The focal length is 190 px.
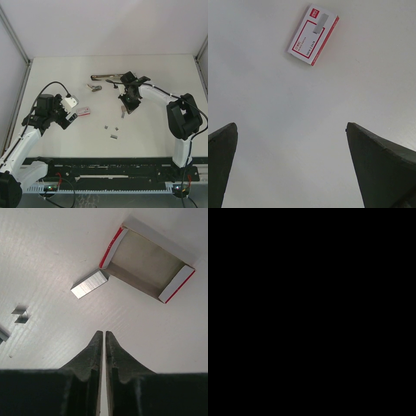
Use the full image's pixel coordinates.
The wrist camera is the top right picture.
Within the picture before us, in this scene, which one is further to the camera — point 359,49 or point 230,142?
point 359,49

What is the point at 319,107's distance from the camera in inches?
10.12

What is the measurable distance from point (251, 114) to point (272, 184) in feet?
0.370

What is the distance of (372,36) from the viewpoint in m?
0.237

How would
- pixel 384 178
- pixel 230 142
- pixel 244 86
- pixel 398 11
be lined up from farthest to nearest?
1. pixel 244 86
2. pixel 398 11
3. pixel 230 142
4. pixel 384 178

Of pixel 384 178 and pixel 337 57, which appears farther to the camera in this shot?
pixel 337 57

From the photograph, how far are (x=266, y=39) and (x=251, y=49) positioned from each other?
27 millimetres

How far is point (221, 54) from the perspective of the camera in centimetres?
28.0

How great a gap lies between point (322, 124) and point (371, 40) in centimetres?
12.2

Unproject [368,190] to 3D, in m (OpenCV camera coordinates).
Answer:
(0.033, 0.051, 0.112)

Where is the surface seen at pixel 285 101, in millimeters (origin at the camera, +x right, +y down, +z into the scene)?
(-39, -3, 266)

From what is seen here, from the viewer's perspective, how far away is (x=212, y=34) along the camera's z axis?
0.280m

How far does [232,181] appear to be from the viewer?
0.971ft

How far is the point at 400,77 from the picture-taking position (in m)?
0.235

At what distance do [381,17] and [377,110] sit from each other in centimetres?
11.2

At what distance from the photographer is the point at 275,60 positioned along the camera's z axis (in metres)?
0.264

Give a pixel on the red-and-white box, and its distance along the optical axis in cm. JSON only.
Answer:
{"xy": [313, 34], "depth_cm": 24.3}

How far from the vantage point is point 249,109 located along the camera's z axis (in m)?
0.278
